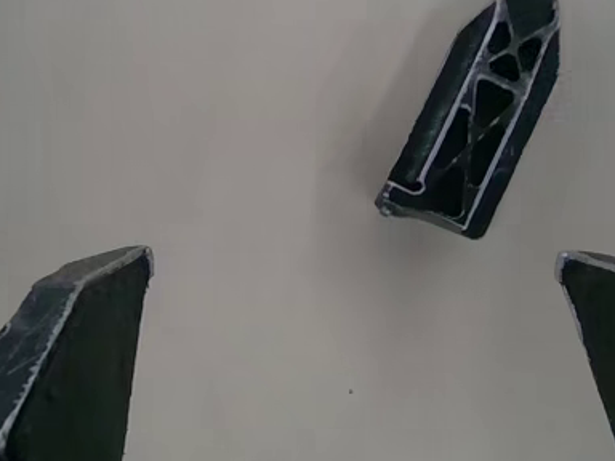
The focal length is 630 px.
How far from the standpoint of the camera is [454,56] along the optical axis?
16.3 cm

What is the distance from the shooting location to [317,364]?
16.9 centimetres

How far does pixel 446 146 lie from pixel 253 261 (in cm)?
6.0

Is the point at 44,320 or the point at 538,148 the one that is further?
the point at 538,148

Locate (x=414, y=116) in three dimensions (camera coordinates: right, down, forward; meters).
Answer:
(0.029, -0.031, 0.170)

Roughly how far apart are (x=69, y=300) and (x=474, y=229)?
105 mm

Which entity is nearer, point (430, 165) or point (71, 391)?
point (71, 391)

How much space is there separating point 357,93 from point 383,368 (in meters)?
0.074

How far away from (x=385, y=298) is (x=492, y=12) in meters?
0.079

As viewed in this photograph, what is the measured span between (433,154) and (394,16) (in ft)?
0.150

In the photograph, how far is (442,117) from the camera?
15.5cm

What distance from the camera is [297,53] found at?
176 mm

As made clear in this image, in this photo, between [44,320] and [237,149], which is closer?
[44,320]

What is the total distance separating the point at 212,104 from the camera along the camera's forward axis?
0.178 m

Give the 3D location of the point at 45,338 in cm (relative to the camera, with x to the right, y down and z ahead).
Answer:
(-2.8, 1.1, 6.8)

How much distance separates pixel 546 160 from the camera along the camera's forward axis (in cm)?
16.3

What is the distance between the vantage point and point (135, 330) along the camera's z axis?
97 millimetres

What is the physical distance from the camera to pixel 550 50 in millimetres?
154

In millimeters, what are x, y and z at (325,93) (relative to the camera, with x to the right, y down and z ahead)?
(5, -38, 174)

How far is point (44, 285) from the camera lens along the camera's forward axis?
0.077m
